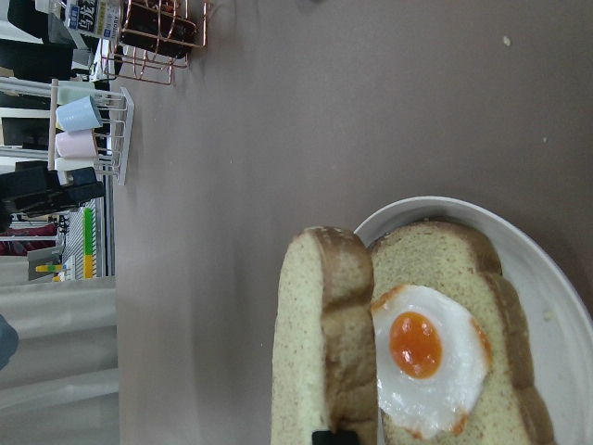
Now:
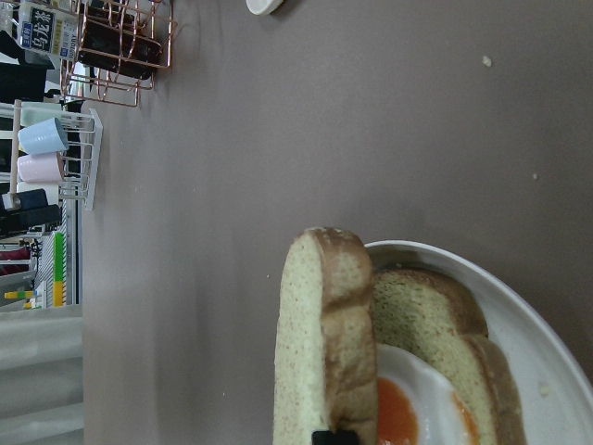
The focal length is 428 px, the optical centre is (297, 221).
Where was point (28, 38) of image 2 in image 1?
[75, 20]
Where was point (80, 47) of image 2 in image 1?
[123, 28]
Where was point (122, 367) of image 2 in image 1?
[158, 329]
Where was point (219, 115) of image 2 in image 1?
[255, 91]
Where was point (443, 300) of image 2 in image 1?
[464, 245]
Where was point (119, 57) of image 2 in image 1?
[158, 38]
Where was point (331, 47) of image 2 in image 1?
[365, 28]
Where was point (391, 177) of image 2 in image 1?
[420, 144]
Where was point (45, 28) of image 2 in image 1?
[91, 10]
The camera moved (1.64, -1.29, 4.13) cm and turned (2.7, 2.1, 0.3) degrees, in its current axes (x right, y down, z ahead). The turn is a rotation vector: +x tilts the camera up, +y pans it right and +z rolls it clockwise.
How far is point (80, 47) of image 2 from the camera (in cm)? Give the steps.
Match in image 1: (123, 28)
Lens distortion: small
With the camera's turn undone = (123, 28) rotated by (-2.7, -2.1, -0.3) degrees = (107, 50)
Parallax in x = 107 - 80 = 27 px
Pixels from centre = 107 - 297 = -190 px
Depth = (focal length * move right - pixels from centre * move ahead) / parallax = (428 * 1.64 - (-190) * 4.13) / 27 = (701.92 - (-784.7)) / 27 = 1486.62 / 27 = 55.1 cm
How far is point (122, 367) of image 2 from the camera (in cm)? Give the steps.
Match in image 1: (158, 329)
Lens distortion: small
With the camera's turn undone = (158, 329) rotated by (-2.7, -2.1, -0.3) degrees = (139, 353)
Parallax in x = 139 - 122 = 17 px
Pixels from centre = 139 - 297 = -158 px
Depth = (focal length * move right - pixels from centre * move ahead) / parallax = (428 * 1.64 - (-158) * 4.13) / 17 = (701.92 - (-652.54)) / 17 = 1354.46 / 17 = 79.7 cm
